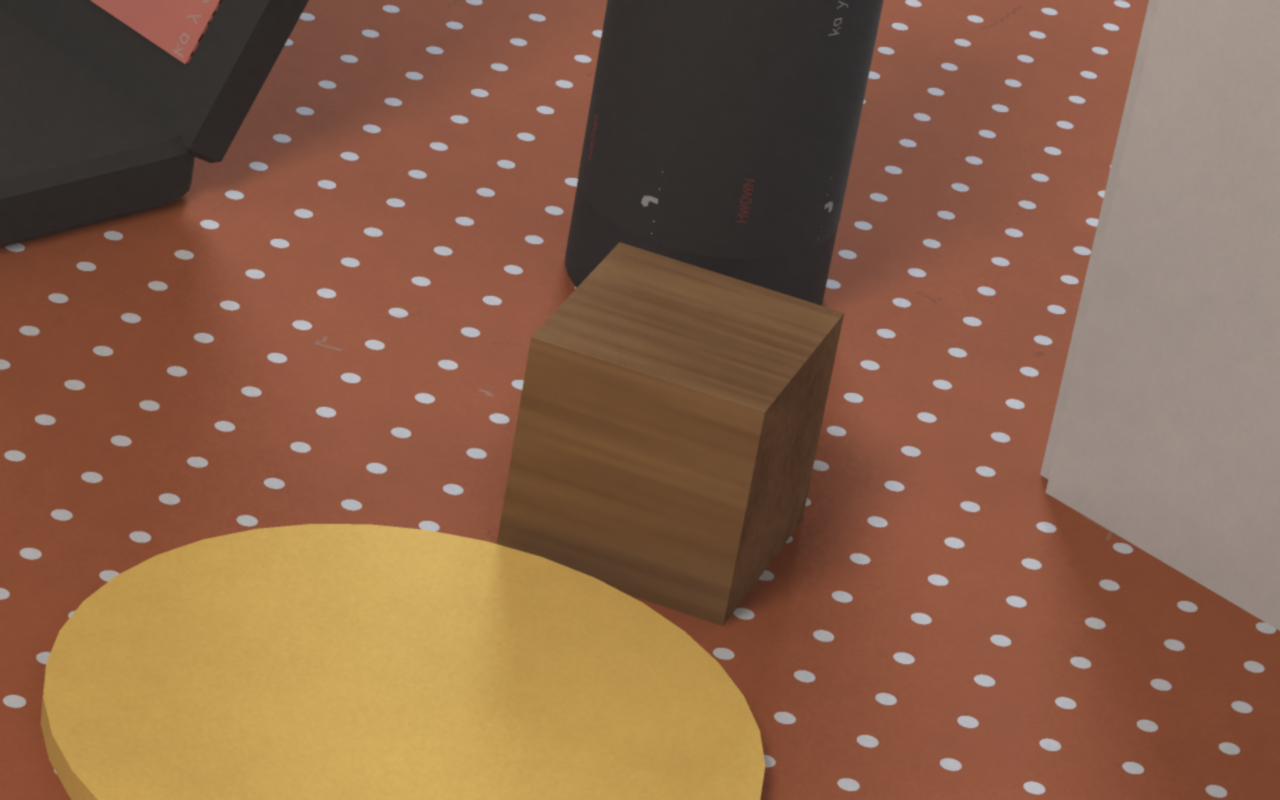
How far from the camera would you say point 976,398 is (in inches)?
28.94

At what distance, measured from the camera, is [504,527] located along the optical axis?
0.670 metres

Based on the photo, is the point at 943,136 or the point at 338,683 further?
the point at 943,136

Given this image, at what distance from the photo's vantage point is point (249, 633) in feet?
2.085

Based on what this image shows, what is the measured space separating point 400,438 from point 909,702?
0.300 feet

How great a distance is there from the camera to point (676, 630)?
653 millimetres

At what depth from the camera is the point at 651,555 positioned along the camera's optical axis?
2.176 ft

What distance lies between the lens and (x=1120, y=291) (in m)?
0.692

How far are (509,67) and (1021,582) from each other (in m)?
0.171

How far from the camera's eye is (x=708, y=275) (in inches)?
26.78

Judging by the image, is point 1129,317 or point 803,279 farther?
point 803,279

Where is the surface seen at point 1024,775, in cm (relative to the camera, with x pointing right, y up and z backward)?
(5.3, -5.1, -64.2)

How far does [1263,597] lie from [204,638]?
16.0 cm

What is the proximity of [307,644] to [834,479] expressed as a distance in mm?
104

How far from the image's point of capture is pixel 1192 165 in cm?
67.6

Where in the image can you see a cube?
(669,431)

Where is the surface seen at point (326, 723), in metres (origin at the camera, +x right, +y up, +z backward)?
(-0.041, -0.043, -0.619)
